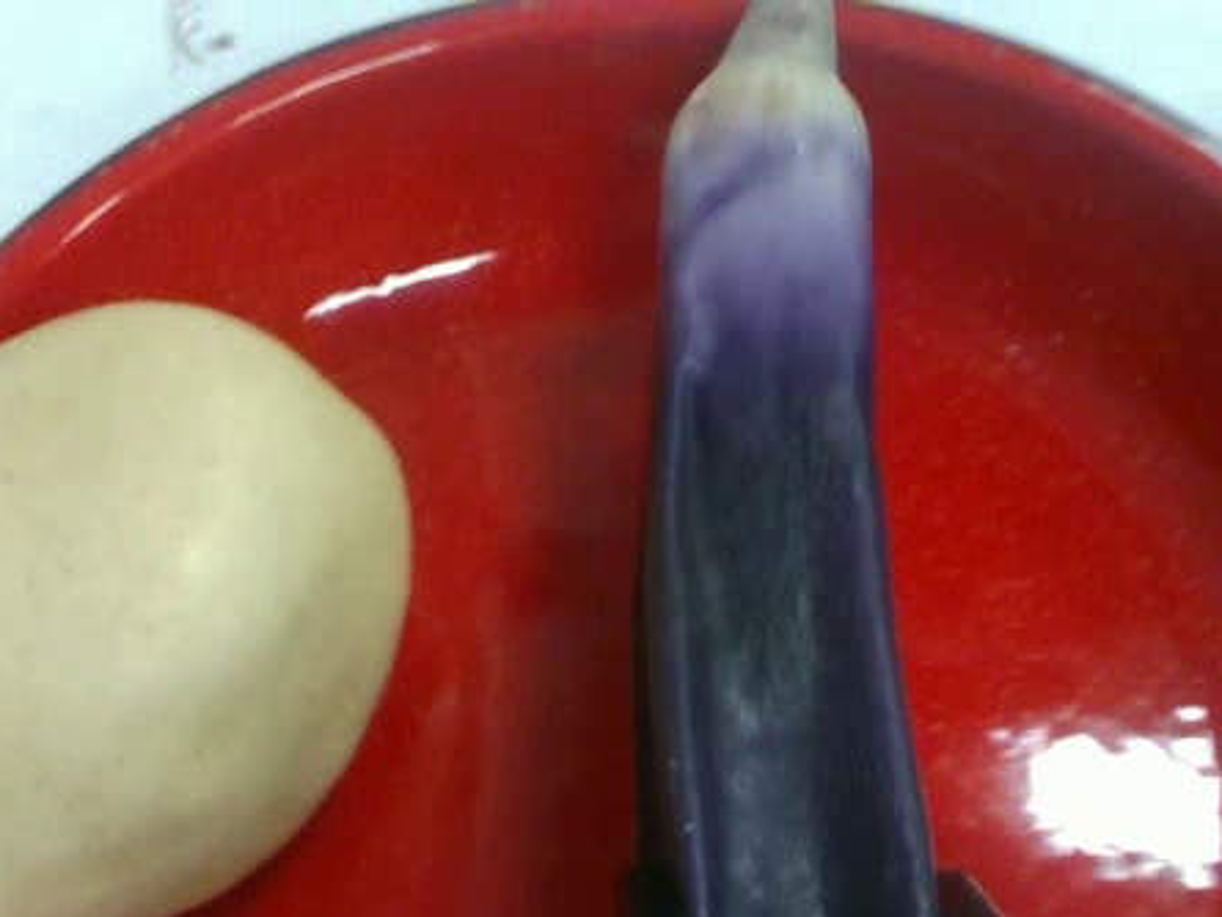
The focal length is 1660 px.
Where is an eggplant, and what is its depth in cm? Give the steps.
Pixel: (783, 665)
Endpoints: (639, 625), (891, 596)
Span in pixels = √((891 - 639)² + (625 - 596)²) = 254 px
True span ≈ 2.8 cm
Depth = focal length × true span / span in pixels = 1660 × 2.8 / 254 = 18.3 cm
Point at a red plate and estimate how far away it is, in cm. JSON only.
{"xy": [1179, 497], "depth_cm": 25.3}
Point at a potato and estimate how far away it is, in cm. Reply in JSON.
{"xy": [94, 634], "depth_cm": 19.5}
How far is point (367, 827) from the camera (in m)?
0.251
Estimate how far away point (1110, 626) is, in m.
0.251
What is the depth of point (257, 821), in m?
0.219
